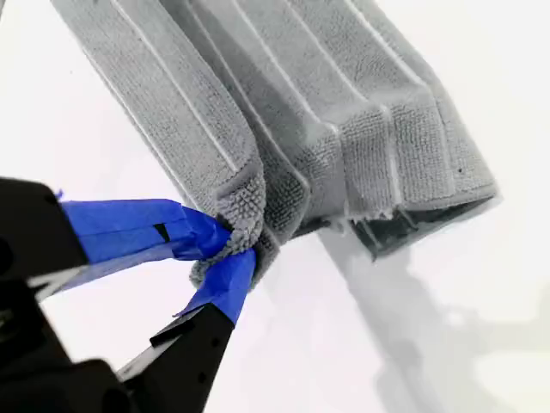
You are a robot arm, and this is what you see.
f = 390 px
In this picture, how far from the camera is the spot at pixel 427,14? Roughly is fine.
About 20 centimeters.
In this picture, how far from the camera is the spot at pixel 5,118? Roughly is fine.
About 46 centimeters.
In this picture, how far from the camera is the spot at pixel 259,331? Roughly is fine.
About 31 centimeters.
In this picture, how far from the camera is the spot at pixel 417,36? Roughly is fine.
About 21 centimeters.
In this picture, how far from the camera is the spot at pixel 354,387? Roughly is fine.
About 25 centimeters.
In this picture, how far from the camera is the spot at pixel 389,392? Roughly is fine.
About 23 centimeters.
